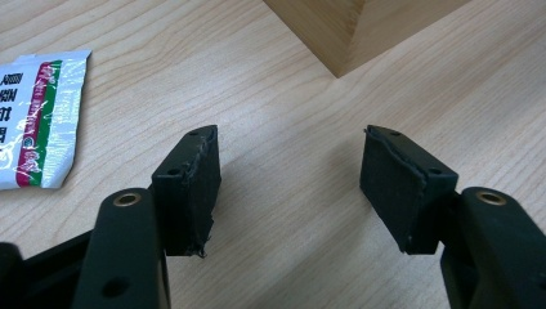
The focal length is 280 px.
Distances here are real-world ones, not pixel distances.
Please compute the straight-line distance between pixel (170, 31) and pixel (180, 25). Roughly is fine. Reply in plain English.
=> The vector from pixel (170, 31) to pixel (180, 25) has a length of 6 millimetres.
Who is nearer to the camera, pixel (180, 25) or pixel (31, 264)? Reply in plain English.
=> Measured from the camera, the closer of pixel (180, 25) and pixel (31, 264) is pixel (31, 264).
Need the farther of pixel (170, 31) and pixel (372, 236) from the camera. Reply in plain English.
=> Between pixel (372, 236) and pixel (170, 31), the one that lies farther from the camera is pixel (170, 31).
Can you tell how far pixel (101, 14) is from the camera? Roughly is fine. Reply in plain English.
=> In camera coordinates, pixel (101, 14) has a depth of 137 millimetres.
From the camera, how far is pixel (121, 62)? Roughly is fine. Reply in plain English.
=> From the viewpoint of this photo, pixel (121, 62) is 126 millimetres away.
Judging from the image, how far is pixel (372, 236) from pixel (121, 62)? Roughly is fine. Reply in plain English.
=> Taking depth into account, pixel (372, 236) and pixel (121, 62) are 129 millimetres apart.
